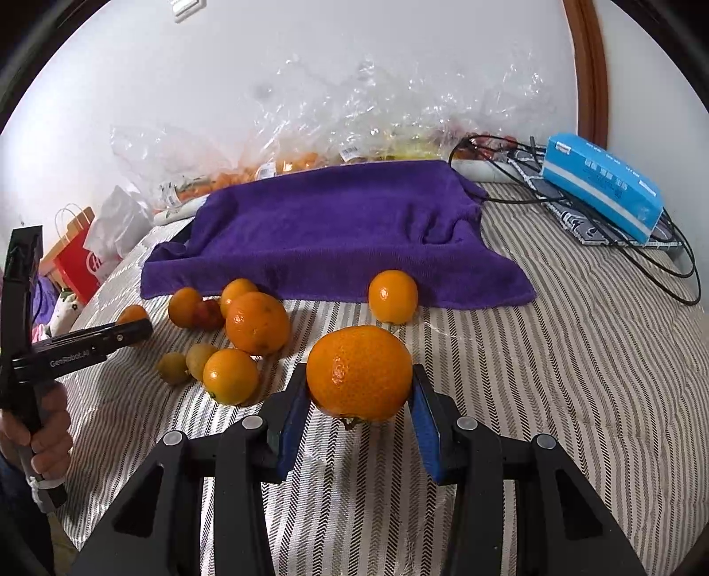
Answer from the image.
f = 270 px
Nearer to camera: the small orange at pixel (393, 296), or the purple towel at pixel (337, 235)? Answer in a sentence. Of the two, the small orange at pixel (393, 296) and the purple towel at pixel (337, 235), the one nearest the camera is the small orange.
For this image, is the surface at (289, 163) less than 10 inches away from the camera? nope
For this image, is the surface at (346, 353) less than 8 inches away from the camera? yep
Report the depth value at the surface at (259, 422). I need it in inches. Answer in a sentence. The surface at (259, 422) has a depth from the camera of 2.9 inches.
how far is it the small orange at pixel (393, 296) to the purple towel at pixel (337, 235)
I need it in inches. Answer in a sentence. The actual distance between the small orange at pixel (393, 296) and the purple towel at pixel (337, 235) is close to 4.9 inches.
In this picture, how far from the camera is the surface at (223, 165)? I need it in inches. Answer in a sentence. The surface at (223, 165) sits 18.7 inches from the camera.
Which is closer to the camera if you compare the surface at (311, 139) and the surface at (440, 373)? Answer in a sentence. Between the surface at (311, 139) and the surface at (440, 373), the one closer to the camera is the surface at (440, 373).
